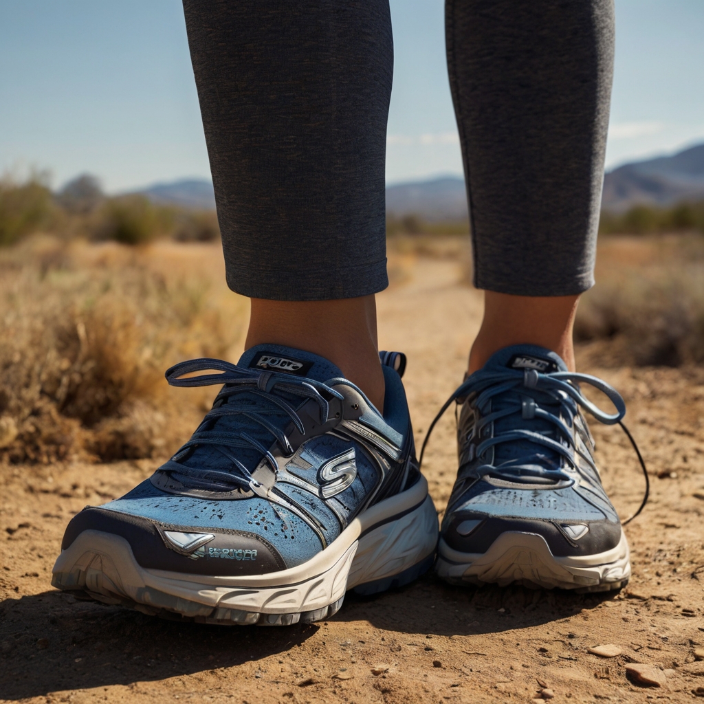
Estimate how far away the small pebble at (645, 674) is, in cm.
96.6
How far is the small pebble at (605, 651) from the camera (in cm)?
103.6
